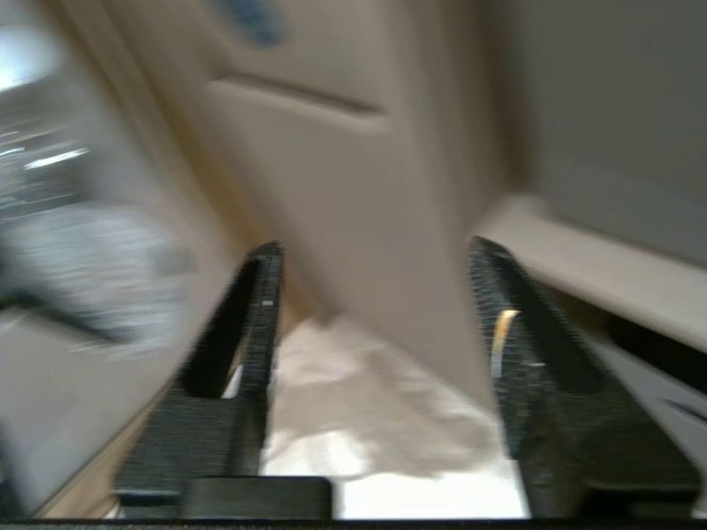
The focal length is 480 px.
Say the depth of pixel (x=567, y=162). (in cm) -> Its depth is about 33.8 centimeters.
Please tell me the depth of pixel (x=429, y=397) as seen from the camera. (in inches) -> 31.5 inches from the camera.
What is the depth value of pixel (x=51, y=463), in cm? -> Somewhere near 83.4 centimeters.
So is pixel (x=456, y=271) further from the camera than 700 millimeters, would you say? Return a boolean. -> False
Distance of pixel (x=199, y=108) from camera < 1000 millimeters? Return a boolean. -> True
